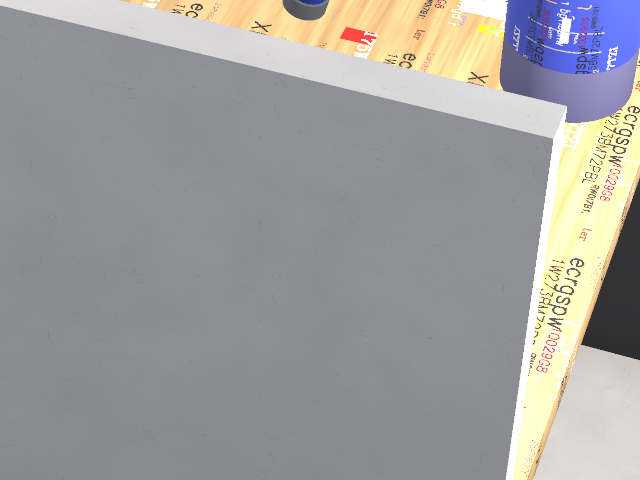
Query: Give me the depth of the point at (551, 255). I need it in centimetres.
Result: 115.2 cm or so.
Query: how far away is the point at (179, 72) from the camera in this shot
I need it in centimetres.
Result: 74.2 cm, roughly.
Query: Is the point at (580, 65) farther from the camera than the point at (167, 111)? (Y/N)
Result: Y
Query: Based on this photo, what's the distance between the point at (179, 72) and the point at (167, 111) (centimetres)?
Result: My estimate is 2.2 cm.
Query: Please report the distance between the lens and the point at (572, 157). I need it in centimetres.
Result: The point at (572, 157) sits about 121.7 cm away.
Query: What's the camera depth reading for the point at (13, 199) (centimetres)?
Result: Somewhere near 82.2 cm.
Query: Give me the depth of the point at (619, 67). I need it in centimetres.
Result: 122.2 cm or so.
